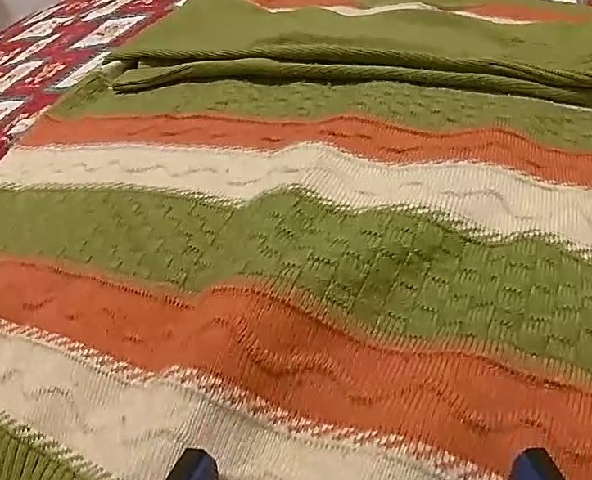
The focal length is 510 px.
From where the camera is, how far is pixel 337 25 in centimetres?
34.6

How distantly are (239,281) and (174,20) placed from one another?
0.334 m

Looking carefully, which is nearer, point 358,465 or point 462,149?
point 358,465

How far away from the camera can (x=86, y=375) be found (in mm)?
154

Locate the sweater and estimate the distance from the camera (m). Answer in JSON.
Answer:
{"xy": [356, 269], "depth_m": 0.150}

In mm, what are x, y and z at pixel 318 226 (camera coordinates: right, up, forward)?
(7, 5, 166)

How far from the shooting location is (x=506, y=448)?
0.355ft

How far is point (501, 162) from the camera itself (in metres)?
0.182

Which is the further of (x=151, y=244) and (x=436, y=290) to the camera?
(x=151, y=244)

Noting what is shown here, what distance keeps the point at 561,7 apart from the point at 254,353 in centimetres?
41.3

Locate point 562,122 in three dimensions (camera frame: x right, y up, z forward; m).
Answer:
(0.125, 0.061, 0.213)

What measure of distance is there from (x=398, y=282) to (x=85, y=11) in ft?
2.614

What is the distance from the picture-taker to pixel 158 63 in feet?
1.120

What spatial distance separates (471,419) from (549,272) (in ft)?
0.184

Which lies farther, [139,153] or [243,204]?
[139,153]

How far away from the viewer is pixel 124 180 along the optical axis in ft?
0.762

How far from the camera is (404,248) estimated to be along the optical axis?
0.154 metres

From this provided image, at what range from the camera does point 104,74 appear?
1.157 feet
